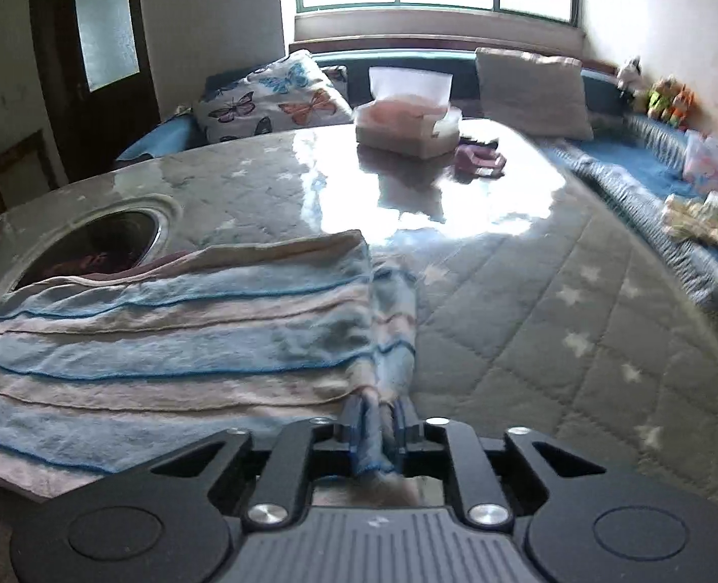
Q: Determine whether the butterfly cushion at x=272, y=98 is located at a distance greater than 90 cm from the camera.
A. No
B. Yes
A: B
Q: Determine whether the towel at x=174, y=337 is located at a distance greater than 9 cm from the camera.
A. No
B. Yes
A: B
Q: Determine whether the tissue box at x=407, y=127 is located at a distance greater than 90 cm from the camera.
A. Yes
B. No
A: B
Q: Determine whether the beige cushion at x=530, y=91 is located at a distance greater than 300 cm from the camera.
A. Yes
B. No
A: B
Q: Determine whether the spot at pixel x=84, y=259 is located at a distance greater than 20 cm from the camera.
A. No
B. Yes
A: B
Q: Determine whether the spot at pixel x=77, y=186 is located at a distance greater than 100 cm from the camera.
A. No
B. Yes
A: A
